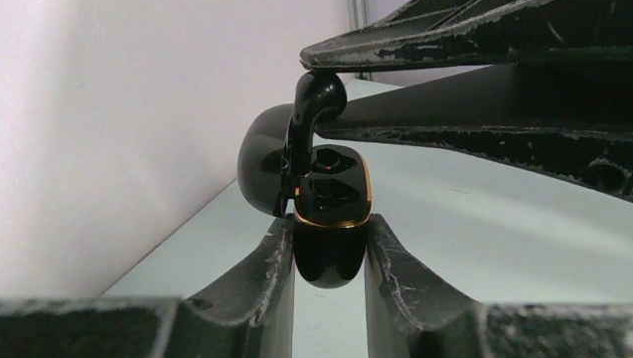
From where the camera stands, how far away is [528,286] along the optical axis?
17.49 inches

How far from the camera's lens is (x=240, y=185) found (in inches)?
4.78

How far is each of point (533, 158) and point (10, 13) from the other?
1.522 ft

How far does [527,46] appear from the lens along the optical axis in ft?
0.306

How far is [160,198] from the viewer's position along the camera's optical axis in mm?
579

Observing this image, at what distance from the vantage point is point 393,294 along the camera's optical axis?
0.272 feet

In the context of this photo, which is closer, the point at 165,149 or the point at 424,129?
the point at 424,129

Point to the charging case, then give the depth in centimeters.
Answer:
(329,205), 12.1 centimeters

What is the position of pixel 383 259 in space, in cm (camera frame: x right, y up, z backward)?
(1.6, -1.9, -10.3)

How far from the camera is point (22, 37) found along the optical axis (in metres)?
0.409

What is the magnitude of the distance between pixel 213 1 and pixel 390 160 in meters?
0.333

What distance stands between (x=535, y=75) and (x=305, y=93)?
68 mm

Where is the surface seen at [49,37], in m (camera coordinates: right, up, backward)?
(-0.260, 0.138, -0.427)

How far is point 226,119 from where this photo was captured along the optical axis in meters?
0.638

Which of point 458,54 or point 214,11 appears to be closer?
point 458,54

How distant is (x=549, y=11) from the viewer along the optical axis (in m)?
0.088

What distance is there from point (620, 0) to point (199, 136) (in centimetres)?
57.2

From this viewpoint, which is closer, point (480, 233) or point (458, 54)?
point (458, 54)
